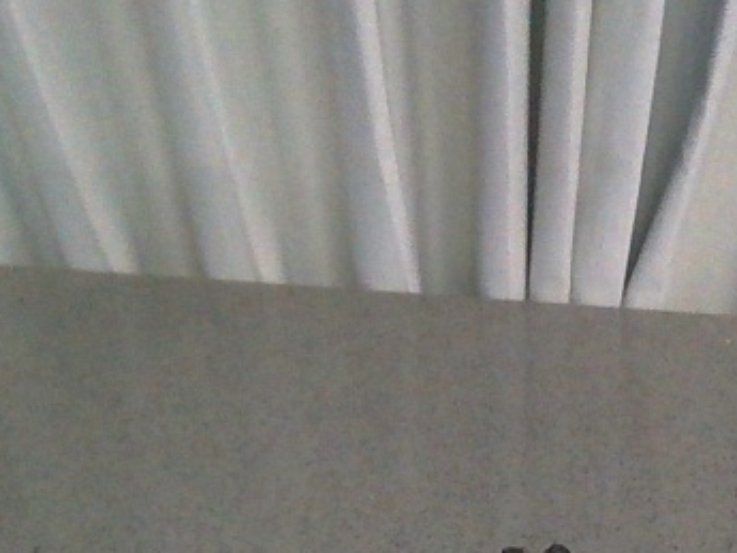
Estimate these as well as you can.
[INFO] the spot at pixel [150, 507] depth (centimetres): 48
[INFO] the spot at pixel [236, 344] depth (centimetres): 65
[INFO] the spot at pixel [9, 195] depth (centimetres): 82
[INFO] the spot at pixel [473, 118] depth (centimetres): 62
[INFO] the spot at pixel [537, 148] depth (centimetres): 61
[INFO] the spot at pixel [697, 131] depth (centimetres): 54
